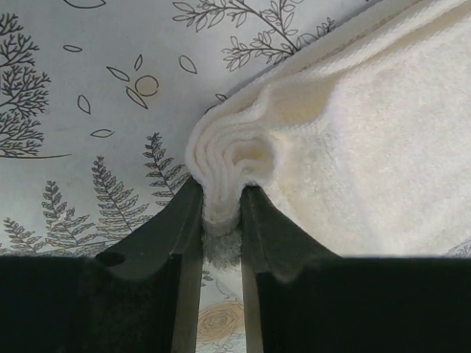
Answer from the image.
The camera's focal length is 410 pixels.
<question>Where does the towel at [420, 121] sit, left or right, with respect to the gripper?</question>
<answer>Right</answer>
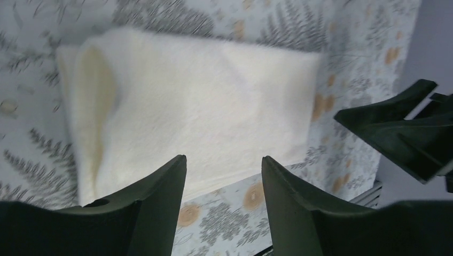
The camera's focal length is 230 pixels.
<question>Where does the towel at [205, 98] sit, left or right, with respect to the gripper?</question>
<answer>Left</answer>
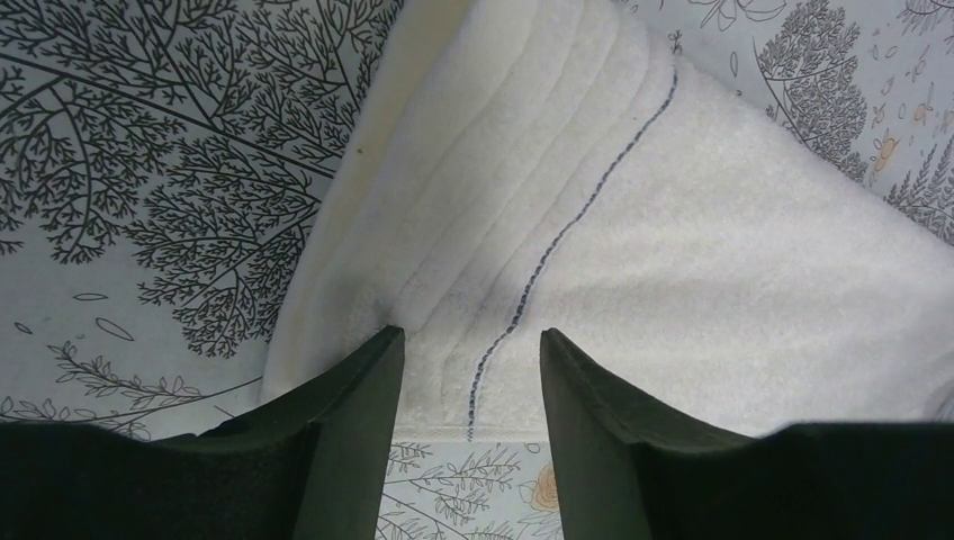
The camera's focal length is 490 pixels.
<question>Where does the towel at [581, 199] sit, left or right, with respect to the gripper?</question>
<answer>Right</answer>
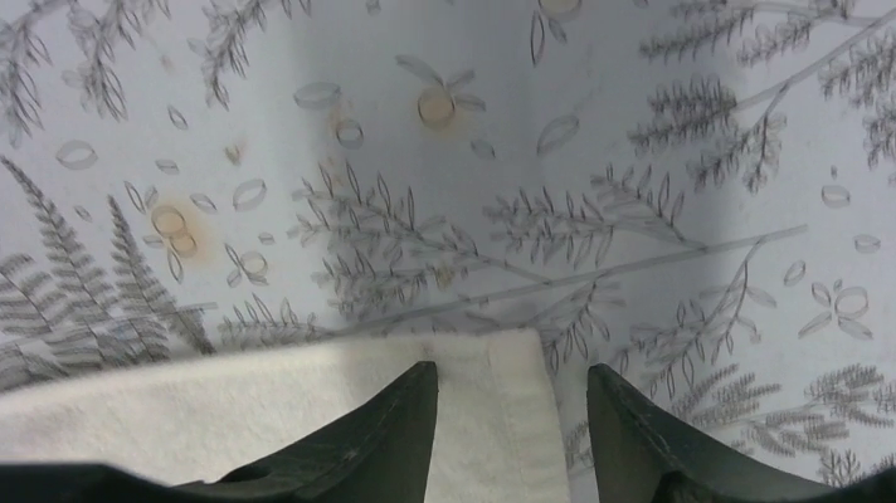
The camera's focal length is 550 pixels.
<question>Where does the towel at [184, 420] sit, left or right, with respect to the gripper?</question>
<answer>Left</answer>
